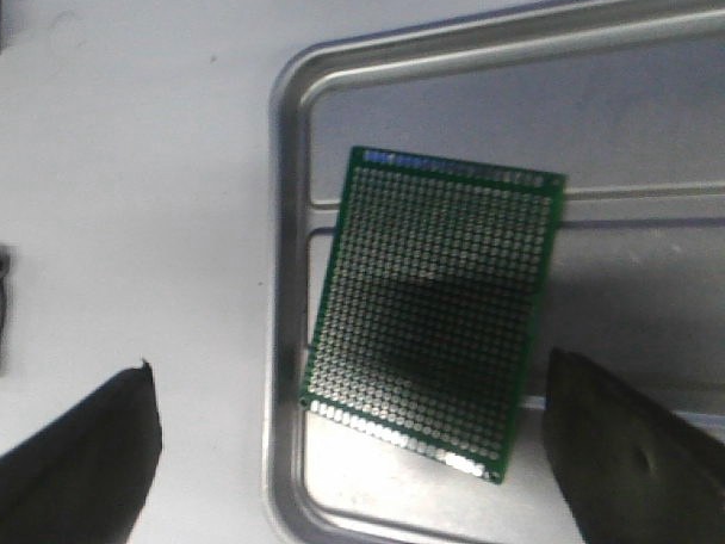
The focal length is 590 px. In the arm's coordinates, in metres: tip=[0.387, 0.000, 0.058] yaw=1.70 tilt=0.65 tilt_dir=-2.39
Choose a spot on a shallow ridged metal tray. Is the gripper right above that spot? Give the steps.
Shallow ridged metal tray: pixel (290, 271)
Where the gripper would land: (424, 384)
Error right in the image ≈ -0.041 m
Error up in the image ≈ 0.034 m
Image right, in the arm's axes = (cos(yaw), sin(yaw)) = (cos(1.70), sin(1.70)) = (-0.129, 0.992)
Image up, in the arm's axes = (-sin(yaw), cos(yaw)) = (-0.992, -0.129)
Move = error right × image right + error up × image up = -0.041 × (-0.129, 0.992) + 0.034 × (-0.992, -0.129) = (-0.028, -0.045) m
Target = tip + move = (0.387, 0.000) + (-0.028, -0.045) = (0.359, -0.045) m
Length of the move = √((-0.028)² + (-0.045)²) = 0.053 m
Lined up (within 0.02 m)? 0.053 ≥ 0.02, so no
